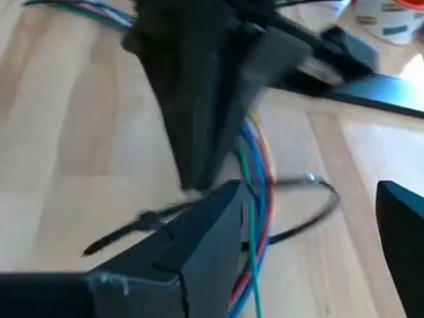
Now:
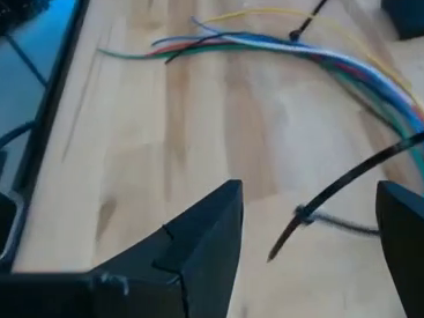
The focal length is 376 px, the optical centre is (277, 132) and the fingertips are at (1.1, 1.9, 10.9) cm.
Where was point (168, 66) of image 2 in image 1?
[26, 8]
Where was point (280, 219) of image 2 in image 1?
[108, 210]
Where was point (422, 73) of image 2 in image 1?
[273, 117]
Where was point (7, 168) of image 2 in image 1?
out of view
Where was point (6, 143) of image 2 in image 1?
out of view
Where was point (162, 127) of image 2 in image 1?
out of view
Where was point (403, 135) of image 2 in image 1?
[242, 163]
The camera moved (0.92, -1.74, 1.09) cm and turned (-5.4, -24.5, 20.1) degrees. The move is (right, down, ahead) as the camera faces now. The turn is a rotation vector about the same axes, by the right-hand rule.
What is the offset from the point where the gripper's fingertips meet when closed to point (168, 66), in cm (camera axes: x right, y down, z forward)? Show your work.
Match in image 1: (26, 8)
Lens distortion: small
Without the rotation = (26, 8) rotated by (5.4, 24.5, -20.1) degrees = (183, 49)
Shift in y = 49 - 66 = -17 px
Pixels from centre = 49 - 132 = -83 px
Depth = (focal length * move down - pixels from centre * move ahead) / shift = (376 * (-1.74) - (-83) * 1.09) / (-17) = (-654.24 - (-90.47)) / (-17) = -563.77 / (-17) = 33.2 cm
Right of the camera = (x - centre x) * depth / focal length = (168 - 277) * 33.2 / 376 = -9.6 cm
Down from the camera = (y - centre y) * depth / focal length = (66 - 132) * 33.2 / 376 = -5.8 cm
From the fingertips = (right, down, depth) - fingertips = (-9.6, -5.8, 33.2) - (1.1, 1.9, 10.9) = (-10.7, -7.7, 22.3) cm
Would closing now pinch that exact spot? no
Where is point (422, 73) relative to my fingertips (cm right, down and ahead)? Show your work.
Match in image 1: (273, 117)
Lens distortion: small
Without the rotation = (273, 117) rotated by (5.4, 24.5, -20.1) degrees = (428, 51)
Shift in y = 51 - 73 = -22 px
Pixels from centre = 51 - 132 = -81 px
Depth = (focal length * move down - pixels from centre * move ahead) / shift = (376 * (-1.74) - (-81) * 1.09) / (-22) = (-654.24 - (-88.29)) / (-22) = -565.95 / (-22) = 25.7 cm
Right of the camera = (x - centre x) * depth / focal length = (422 - 277) * 25.7 / 376 = 9.9 cm
Down from the camera = (y - centre y) * depth / focal length = (73 - 132) * 25.7 / 376 = -4.0 cm
From the fingertips = (right, down, depth) - fingertips = (9.9, -4.0, 25.7) - (1.1, 1.9, 10.9) = (8.8, -5.9, 14.8) cm
Would closing now pinch that exact spot? no
